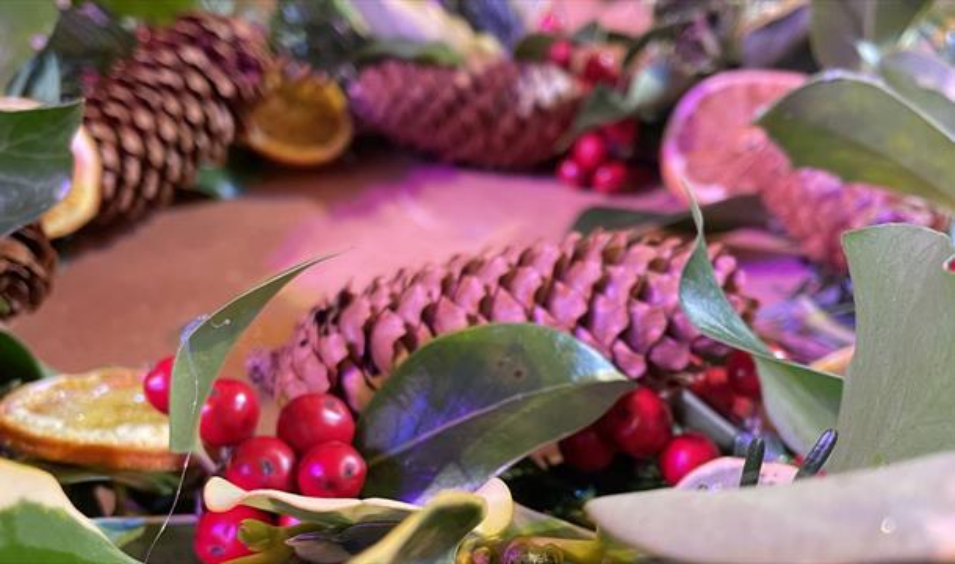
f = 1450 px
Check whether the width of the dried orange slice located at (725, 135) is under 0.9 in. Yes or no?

no

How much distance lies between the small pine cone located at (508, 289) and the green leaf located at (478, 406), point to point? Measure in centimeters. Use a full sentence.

In the real scene, the small pine cone located at (508, 289) and the green leaf located at (478, 406) are separated by 4.2 cm, point to point.

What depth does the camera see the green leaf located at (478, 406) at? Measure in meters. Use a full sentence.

Looking through the camera, the green leaf located at (478, 406) is about 0.270 m away.

